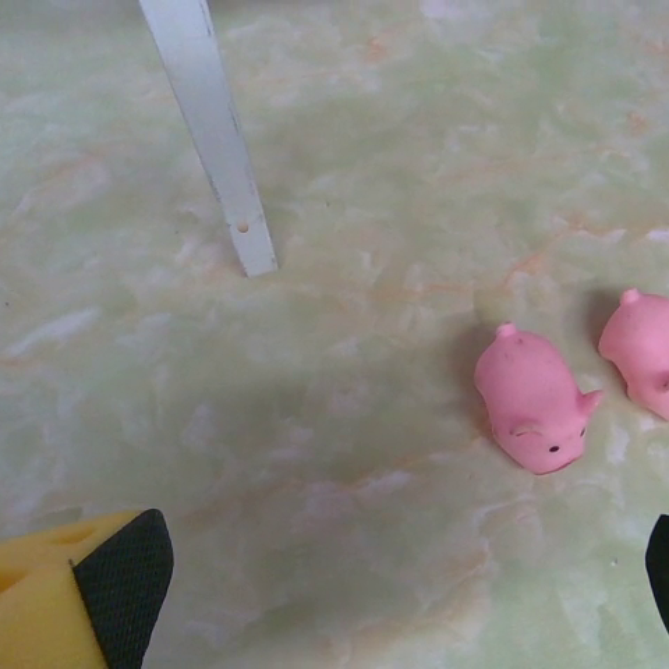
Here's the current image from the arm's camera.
[request] If I push the pink pig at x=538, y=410 from its right side, will it move away from the centre or toward the centre of the photo?
A. toward the centre B. away from the centre
[reply] A
[request] If someone blew on the pink pig from the side facing away from the middle of the photo, which way would it drift in the image, right or left?
A. right B. left
[reply] B
